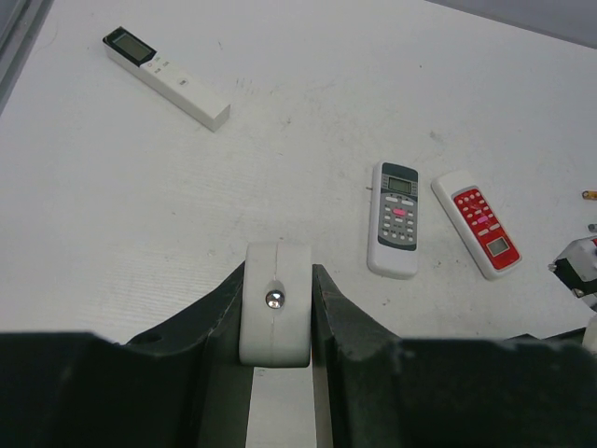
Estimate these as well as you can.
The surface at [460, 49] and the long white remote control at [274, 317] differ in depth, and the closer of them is the long white remote control at [274, 317].
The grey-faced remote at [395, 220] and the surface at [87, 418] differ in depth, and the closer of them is the surface at [87, 418].
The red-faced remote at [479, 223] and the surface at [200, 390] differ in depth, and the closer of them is the surface at [200, 390].
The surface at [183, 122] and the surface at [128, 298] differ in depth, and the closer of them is the surface at [128, 298].
